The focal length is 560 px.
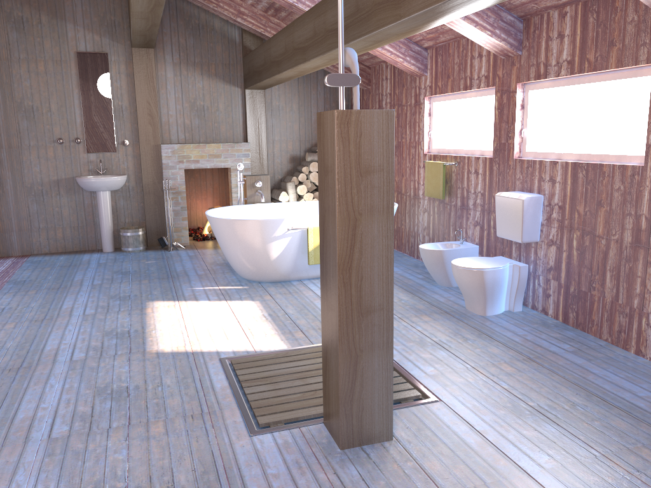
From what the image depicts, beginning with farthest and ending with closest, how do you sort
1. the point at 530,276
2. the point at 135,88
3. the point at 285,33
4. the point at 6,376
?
the point at 135,88 → the point at 285,33 → the point at 530,276 → the point at 6,376

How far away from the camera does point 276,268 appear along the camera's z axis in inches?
207

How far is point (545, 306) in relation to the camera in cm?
428

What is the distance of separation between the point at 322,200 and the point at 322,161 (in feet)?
0.56

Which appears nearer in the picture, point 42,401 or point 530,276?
point 42,401

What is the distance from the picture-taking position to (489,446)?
8.26ft

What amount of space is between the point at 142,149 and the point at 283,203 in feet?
7.05

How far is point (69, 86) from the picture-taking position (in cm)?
677

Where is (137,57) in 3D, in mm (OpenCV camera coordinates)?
(-2289, -2274, 6870)

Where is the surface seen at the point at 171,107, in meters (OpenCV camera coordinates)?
(-1.96, -1.75, 7.18)

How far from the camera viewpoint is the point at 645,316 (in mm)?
3413

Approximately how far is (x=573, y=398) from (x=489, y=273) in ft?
4.47

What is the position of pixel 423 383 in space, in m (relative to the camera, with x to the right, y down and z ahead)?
(0.55, 0.78, 3.16)

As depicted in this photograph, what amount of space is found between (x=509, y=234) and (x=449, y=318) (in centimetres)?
81

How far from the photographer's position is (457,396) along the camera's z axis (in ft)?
9.85

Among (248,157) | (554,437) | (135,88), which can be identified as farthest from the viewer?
(248,157)

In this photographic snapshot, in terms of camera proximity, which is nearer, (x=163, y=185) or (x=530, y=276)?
(x=530, y=276)

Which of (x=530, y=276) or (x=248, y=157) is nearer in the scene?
(x=530, y=276)

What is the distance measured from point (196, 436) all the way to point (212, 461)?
0.24 m

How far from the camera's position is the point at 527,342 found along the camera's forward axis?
3.74 m

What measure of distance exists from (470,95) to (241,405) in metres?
3.59

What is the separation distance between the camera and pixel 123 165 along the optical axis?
7.12 metres

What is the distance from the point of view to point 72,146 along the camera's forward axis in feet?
22.6
